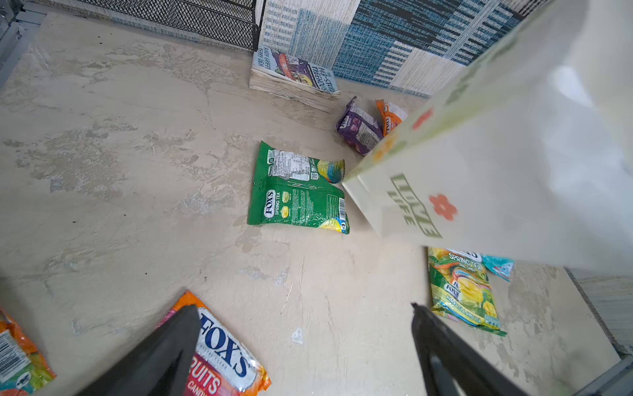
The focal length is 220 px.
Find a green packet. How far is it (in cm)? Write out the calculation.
Location: (297, 197)
Endpoints: (298, 225), (305, 155)
Span in the image = √((305 − 298)² + (225 − 155)²) = 70 px
Physical span ≈ 11.9 cm
Distance from the camera = focal length × physical span / span in the image = 220 × 11.9 / 70 = 37.4 cm
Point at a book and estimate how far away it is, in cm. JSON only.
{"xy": [282, 75], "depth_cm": 47.0}
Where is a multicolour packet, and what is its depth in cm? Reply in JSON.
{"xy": [225, 373], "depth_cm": 21.7}
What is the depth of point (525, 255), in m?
0.17
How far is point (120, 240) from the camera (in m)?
0.27
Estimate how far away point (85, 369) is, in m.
0.21
